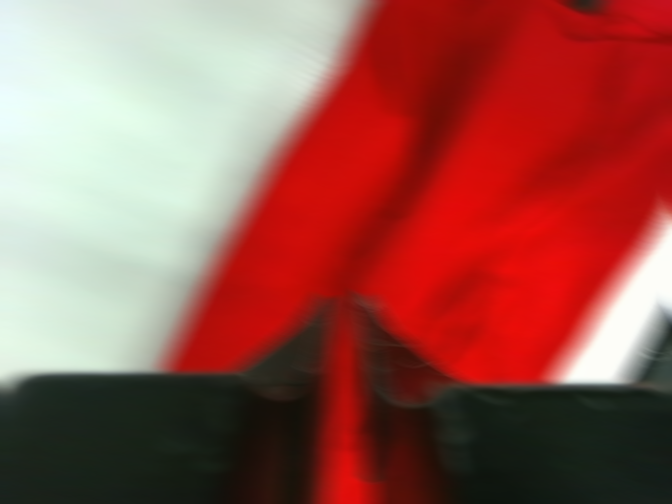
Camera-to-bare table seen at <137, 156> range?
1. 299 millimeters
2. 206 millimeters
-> 2
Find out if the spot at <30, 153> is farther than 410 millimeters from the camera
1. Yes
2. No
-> 2
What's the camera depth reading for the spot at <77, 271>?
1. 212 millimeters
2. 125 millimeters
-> 1
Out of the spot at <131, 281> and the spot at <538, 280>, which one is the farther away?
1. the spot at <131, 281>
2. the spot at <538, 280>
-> 2
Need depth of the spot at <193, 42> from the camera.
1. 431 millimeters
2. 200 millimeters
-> 2
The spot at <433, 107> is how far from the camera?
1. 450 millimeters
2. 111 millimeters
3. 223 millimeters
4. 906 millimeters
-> 3
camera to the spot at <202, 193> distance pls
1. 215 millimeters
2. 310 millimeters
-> 1
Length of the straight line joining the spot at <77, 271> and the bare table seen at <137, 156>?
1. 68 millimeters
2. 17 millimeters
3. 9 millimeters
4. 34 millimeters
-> 1
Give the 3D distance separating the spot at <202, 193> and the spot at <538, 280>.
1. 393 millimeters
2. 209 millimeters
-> 2
